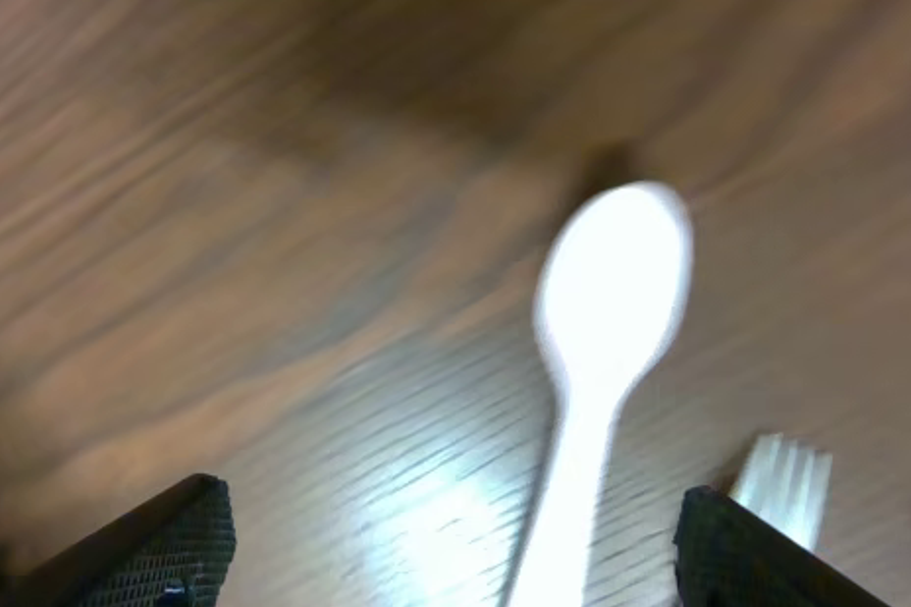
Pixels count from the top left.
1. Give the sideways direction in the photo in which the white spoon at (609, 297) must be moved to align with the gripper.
Left
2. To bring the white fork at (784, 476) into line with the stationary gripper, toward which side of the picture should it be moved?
Left
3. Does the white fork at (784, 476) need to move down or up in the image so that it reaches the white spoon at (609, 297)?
Up
